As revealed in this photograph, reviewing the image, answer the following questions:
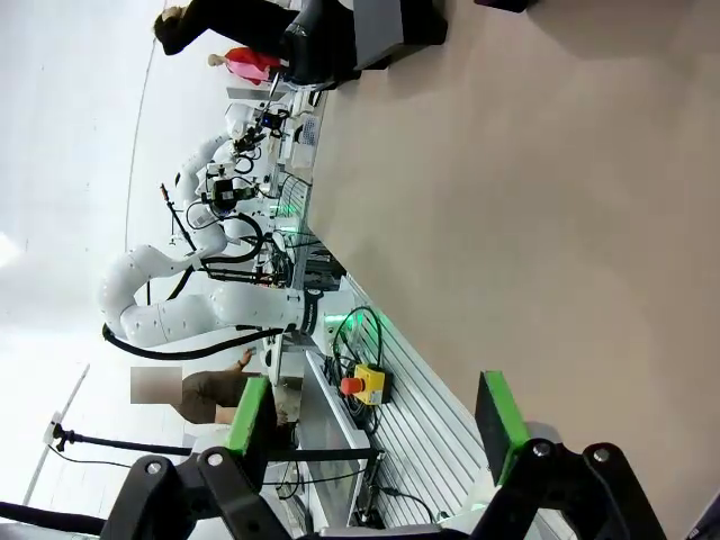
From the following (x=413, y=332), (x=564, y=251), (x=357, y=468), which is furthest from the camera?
(x=357, y=468)

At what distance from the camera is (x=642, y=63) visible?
20.9 cm

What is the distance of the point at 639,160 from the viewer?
222 millimetres

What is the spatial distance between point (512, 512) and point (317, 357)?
1.315 m

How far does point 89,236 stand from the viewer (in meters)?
3.998

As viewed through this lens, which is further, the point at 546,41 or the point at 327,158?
the point at 327,158

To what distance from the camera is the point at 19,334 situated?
3585 mm

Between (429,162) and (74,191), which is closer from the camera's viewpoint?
(429,162)

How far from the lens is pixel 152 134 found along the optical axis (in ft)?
12.941

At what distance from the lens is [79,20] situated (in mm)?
3007

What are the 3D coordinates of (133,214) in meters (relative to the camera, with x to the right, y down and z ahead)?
(-2.627, -0.733, 4.161)

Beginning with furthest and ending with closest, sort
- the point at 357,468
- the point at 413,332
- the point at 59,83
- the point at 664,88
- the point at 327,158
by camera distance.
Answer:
the point at 59,83
the point at 327,158
the point at 357,468
the point at 413,332
the point at 664,88

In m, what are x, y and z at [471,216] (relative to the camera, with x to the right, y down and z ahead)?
(0.118, -0.065, 0.419)

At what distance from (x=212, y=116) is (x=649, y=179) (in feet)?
15.418

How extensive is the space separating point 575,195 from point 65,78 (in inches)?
194.63

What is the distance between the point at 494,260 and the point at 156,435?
3351 mm

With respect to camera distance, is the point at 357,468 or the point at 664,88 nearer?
the point at 664,88

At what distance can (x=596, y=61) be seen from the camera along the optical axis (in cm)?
25.1

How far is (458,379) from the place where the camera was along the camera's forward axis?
409 millimetres

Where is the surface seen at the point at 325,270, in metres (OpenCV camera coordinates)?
(-0.211, -0.044, 2.419)

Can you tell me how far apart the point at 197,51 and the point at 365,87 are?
13.222ft

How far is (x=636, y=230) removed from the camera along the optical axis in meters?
0.226

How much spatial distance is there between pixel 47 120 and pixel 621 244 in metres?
5.032
